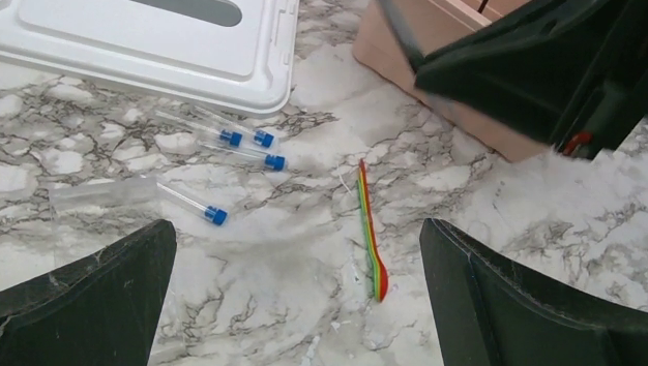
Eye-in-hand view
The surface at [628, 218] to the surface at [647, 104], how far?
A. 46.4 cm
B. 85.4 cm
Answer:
A
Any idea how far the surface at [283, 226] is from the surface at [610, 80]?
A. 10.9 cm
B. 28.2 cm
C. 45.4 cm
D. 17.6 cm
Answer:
B
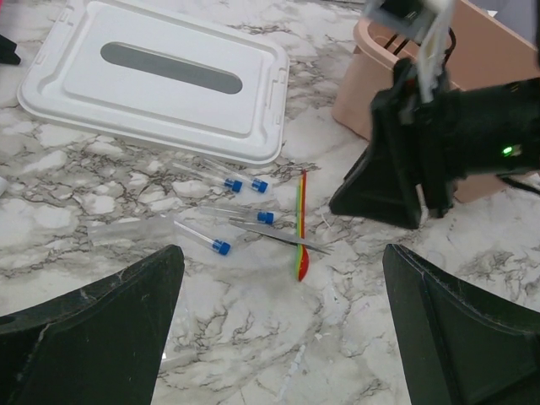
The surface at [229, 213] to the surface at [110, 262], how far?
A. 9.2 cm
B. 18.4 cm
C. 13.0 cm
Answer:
C
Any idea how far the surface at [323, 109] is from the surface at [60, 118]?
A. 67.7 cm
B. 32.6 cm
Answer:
B
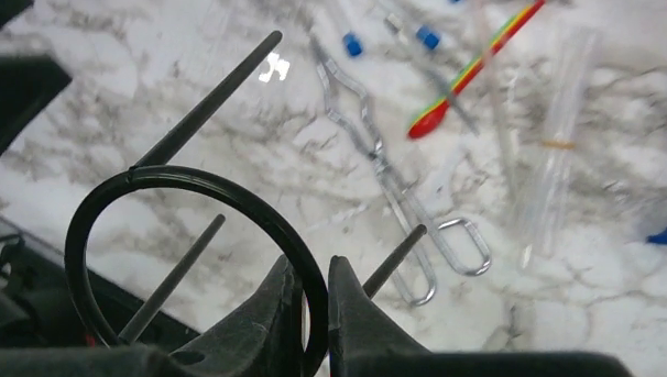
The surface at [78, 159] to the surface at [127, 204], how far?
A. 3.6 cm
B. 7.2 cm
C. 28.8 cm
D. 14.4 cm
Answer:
B
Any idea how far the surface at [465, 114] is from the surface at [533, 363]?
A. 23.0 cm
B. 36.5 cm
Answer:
B
